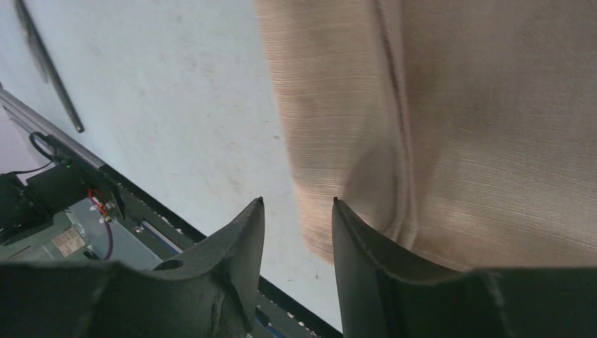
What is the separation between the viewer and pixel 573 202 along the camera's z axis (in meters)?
0.111

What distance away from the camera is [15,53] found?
0.395 metres

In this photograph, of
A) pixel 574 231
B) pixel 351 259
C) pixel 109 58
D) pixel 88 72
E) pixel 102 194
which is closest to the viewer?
pixel 351 259

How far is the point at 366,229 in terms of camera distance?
0.102 meters

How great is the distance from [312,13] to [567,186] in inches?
4.56

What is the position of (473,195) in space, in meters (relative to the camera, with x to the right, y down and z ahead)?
(0.075, 0.011, 0.132)

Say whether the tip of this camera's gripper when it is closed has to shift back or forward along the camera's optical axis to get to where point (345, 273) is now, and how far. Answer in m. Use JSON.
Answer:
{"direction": "back", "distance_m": 0.049}

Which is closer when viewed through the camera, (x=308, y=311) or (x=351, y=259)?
(x=351, y=259)

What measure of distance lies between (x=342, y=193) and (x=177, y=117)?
0.513 feet

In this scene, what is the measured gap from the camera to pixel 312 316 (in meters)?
0.280

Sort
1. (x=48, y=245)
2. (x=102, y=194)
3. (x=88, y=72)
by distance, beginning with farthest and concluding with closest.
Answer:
(x=48, y=245)
(x=102, y=194)
(x=88, y=72)

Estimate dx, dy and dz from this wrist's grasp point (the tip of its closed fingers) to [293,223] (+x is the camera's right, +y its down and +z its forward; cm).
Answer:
(-0.4, 2.3, 7.2)

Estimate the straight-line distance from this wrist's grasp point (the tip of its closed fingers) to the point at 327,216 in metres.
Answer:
0.025

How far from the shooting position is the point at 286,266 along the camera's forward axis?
0.258m

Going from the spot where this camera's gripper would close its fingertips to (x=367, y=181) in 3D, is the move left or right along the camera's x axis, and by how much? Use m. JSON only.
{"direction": "right", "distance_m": 0.034}

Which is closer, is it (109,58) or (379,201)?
(379,201)

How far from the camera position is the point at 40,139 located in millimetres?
465

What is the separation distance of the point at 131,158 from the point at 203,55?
0.697 ft

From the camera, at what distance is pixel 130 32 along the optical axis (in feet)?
0.723

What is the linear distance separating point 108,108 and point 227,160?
0.175 m

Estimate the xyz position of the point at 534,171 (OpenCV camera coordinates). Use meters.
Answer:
(0.088, 0.001, 0.113)

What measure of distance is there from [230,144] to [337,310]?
15.9 centimetres

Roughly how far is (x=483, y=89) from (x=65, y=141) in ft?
1.789

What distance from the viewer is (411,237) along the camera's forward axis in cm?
15.4

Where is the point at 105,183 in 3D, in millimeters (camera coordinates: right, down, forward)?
(-276, 20, 425)

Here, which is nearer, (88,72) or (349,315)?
(349,315)

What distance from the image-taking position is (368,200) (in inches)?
5.92
